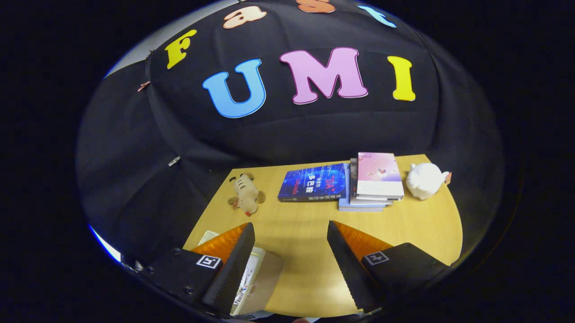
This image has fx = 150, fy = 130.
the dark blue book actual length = 26.1 cm
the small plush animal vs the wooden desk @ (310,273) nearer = the wooden desk
